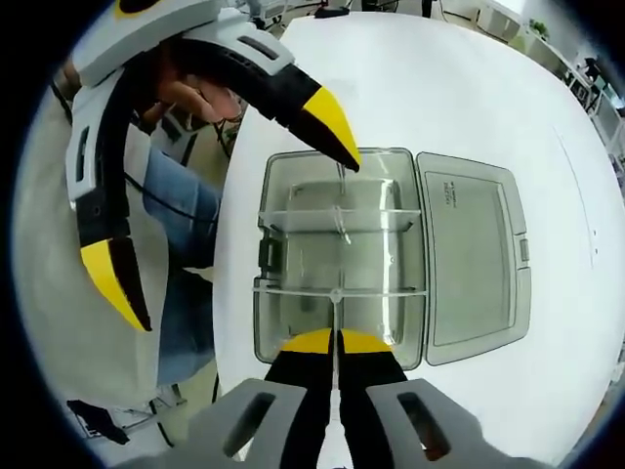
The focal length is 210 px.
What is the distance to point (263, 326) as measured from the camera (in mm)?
135

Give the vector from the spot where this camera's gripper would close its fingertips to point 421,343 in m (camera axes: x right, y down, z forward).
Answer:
(0.051, 0.016, -0.012)

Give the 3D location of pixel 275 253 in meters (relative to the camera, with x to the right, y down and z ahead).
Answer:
(-0.043, 0.013, 0.163)

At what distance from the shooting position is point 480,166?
0.146 meters

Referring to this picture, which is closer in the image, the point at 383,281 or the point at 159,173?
the point at 383,281

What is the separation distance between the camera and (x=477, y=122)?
0.619 feet

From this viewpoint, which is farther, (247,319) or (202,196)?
(202,196)

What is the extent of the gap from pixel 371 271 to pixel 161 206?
0.308m

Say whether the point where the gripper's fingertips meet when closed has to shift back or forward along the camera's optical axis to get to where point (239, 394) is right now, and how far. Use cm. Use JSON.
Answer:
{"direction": "back", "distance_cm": 8.2}

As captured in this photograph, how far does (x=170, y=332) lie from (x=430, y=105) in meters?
0.508

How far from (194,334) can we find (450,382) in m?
0.395

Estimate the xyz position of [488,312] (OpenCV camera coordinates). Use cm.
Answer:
(14.7, 6.9, 13.7)

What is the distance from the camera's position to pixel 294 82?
0.078 meters

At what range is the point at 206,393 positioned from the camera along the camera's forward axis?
81.4cm

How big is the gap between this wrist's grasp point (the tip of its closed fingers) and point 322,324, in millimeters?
48

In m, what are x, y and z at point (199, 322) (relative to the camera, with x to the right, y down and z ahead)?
(-0.242, 0.161, 0.307)

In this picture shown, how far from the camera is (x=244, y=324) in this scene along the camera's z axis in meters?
0.177

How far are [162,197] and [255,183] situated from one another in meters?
0.177

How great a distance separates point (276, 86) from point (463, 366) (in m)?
0.256

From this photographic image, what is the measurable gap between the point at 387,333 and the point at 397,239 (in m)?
0.082

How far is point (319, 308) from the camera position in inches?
6.74

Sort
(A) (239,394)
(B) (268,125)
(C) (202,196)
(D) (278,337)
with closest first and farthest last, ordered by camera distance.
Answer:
(A) (239,394)
(D) (278,337)
(B) (268,125)
(C) (202,196)

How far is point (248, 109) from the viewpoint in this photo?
24.1cm

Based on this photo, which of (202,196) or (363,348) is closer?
(363,348)

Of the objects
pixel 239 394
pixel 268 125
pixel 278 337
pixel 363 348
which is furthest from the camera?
pixel 268 125

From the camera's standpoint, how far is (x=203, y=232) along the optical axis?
0.335m

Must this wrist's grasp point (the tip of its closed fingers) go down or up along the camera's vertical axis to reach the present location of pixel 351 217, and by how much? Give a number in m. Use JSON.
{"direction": "up", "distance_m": 0.070}
